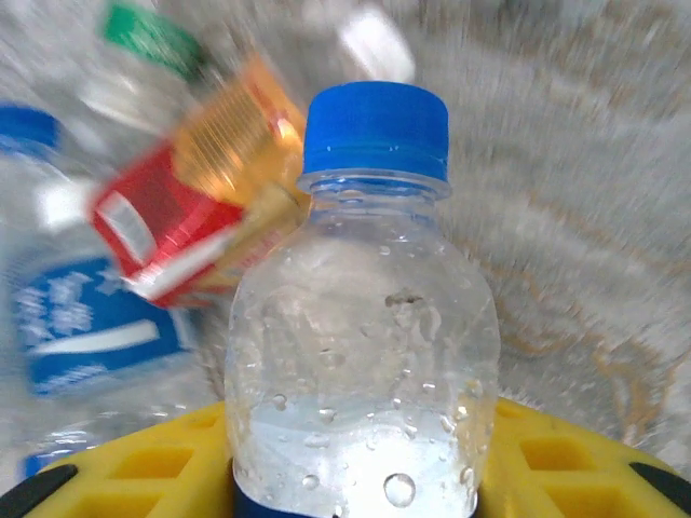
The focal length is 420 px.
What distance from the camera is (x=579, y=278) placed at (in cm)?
15.7

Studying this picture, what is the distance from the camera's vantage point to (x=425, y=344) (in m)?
0.064

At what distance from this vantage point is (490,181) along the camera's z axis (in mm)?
169

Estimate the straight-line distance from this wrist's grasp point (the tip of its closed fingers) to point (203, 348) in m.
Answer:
0.133

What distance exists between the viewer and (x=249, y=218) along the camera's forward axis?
149mm

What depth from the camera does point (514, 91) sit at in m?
0.168

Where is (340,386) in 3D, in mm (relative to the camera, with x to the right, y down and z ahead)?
(-1, 18, 60)

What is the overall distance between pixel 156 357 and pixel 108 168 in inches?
4.99

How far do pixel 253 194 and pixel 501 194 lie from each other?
3.80 inches

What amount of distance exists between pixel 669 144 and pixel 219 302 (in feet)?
0.644

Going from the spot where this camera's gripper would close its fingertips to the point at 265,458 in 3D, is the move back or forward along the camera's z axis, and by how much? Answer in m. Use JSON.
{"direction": "back", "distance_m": 0.033}

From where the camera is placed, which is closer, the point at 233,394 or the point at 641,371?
the point at 233,394

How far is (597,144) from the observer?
0.158 meters

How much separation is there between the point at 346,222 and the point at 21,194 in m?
0.193

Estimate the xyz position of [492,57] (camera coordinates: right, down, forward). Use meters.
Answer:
(0.060, -0.083, 0.171)

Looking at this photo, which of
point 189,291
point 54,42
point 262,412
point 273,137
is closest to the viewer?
point 262,412

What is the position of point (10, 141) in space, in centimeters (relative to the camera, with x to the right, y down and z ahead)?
(-16.3, -5.7, 20.2)

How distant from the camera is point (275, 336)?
0.210ft

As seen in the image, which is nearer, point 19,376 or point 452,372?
point 452,372

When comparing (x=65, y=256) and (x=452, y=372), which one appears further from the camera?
(x=65, y=256)

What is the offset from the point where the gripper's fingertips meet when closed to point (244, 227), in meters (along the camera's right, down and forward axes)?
(-0.038, -0.047, 0.057)

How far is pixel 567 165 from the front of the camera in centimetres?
16.0

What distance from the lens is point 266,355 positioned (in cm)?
6.4

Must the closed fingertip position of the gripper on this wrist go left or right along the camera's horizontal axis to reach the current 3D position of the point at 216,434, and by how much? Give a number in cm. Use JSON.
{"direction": "left", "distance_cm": 2.4}

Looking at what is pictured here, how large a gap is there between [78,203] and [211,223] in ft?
0.254

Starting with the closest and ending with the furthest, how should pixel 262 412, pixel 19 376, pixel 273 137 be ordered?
1. pixel 262 412
2. pixel 273 137
3. pixel 19 376

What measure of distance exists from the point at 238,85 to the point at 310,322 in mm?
109
